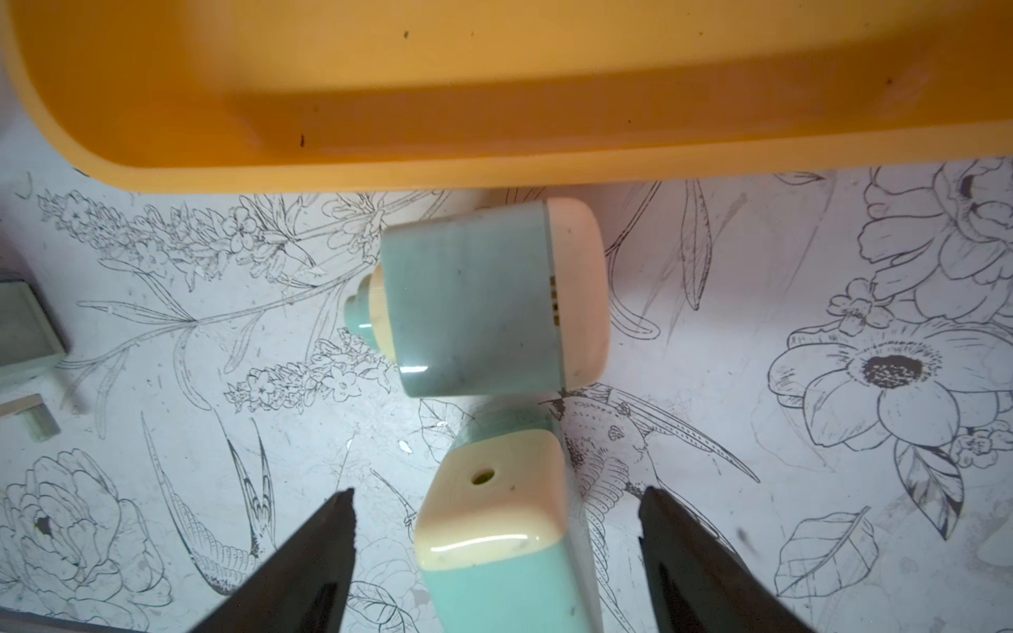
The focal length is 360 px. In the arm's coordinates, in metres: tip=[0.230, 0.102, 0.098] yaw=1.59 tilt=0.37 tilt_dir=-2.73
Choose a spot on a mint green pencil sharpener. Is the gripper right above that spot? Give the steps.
Mint green pencil sharpener: at (492, 526)
Where the gripper would land: (526, 390)
Error right in the picture ~ -0.004 m
Error up in the picture ~ -0.014 m
Picture right, in the arm's axes = (cos(yaw), sin(yaw)) = (cos(1.59), sin(1.59)) = (-0.019, 1.000)
Picture up, in the arm's axes = (-sin(yaw), cos(yaw)) = (-1.000, -0.019)
Move = error right * picture right + error up * picture up = -0.004 * (-0.019, 1.000) + (-0.014) * (-1.000, -0.019) = (0.014, -0.004) m
New position = tip + move = (0.230, 0.102) + (0.014, -0.004) = (0.244, 0.098) m
Length of the move = sqrt(0.014**2 + (-0.004)**2) = 0.015 m
Lined up (within 0.02 m)? 0.015 < 0.02, so yes
